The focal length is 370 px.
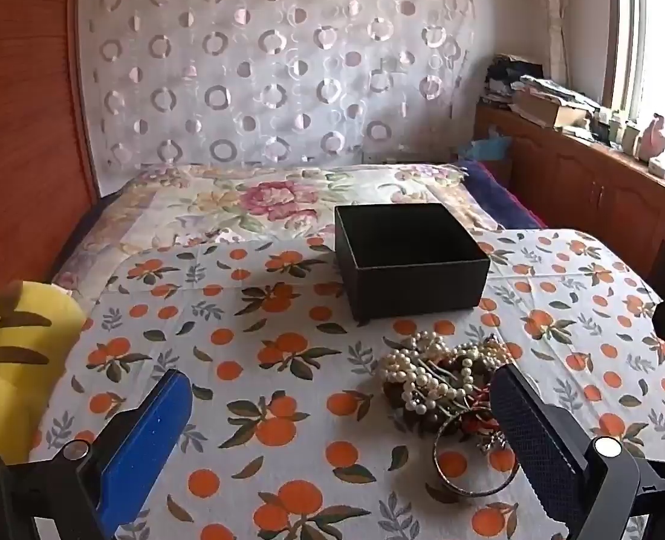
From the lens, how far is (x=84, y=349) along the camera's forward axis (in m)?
0.29

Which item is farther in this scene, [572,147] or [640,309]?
[572,147]

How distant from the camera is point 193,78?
1805 millimetres

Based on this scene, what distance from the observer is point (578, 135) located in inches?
56.48

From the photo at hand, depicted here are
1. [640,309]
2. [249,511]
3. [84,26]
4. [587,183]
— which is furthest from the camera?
[84,26]

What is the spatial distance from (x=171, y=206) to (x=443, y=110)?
69.11 inches

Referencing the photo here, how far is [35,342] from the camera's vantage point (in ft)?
1.29

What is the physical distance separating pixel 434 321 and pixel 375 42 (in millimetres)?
2046

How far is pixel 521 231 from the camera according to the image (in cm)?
48.7

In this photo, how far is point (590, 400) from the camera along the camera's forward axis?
245mm

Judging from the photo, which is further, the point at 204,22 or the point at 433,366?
the point at 204,22

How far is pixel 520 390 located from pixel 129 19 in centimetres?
236.2

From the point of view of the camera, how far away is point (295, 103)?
200.5 centimetres

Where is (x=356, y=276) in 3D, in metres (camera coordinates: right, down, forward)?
(0.020, 0.006, 0.310)

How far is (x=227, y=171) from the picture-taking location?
1.44 m

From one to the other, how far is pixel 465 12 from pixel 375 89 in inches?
31.19

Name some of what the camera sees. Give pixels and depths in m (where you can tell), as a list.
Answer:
- floral quilt (282, 200): 1.232 m
- open black box (412, 260)

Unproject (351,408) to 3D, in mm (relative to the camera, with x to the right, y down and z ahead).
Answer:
(14, 101, 258)
